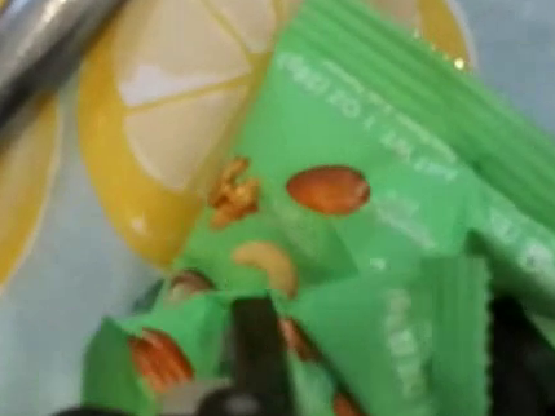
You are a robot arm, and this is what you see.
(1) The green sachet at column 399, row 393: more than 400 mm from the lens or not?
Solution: No.
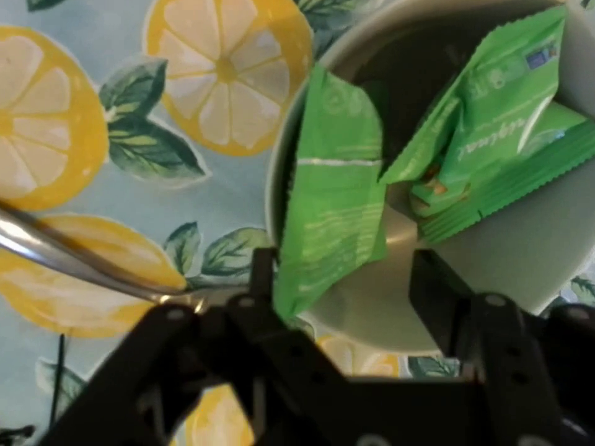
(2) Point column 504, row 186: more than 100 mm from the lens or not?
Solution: Yes.
